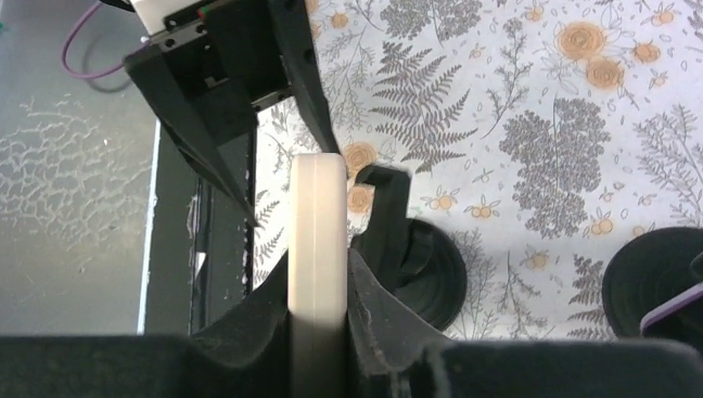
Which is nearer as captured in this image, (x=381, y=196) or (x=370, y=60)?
(x=381, y=196)

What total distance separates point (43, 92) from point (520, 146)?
2.080 ft

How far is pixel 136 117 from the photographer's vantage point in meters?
0.576

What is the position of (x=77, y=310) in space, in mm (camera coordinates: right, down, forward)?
(-315, 128, 518)

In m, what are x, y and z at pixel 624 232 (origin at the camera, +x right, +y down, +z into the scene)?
(0.223, 0.028, 0.394)

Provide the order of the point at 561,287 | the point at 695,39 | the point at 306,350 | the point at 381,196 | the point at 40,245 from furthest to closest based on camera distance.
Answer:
the point at 40,245 → the point at 695,39 → the point at 561,287 → the point at 381,196 → the point at 306,350

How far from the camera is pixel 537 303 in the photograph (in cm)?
39.6

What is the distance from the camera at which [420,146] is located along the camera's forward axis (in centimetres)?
46.4

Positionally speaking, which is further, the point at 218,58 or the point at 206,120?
the point at 206,120

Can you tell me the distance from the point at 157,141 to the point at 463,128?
14.00 inches

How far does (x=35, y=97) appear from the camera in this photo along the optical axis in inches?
25.32

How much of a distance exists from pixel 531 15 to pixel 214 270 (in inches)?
16.17

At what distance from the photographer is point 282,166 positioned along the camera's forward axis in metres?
0.500

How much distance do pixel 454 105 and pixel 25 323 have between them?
0.549 metres

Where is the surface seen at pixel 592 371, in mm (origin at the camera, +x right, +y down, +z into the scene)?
(17, 12, 34)

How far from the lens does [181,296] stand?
0.486 metres

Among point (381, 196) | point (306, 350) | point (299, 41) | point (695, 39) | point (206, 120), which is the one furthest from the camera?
point (695, 39)

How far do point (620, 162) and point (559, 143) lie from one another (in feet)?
0.165

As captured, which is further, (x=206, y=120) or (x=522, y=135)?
(x=522, y=135)

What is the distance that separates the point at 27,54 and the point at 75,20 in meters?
0.093

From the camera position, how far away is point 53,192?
580mm

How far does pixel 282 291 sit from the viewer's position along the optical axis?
104mm

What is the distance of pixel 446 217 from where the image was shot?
1.433ft
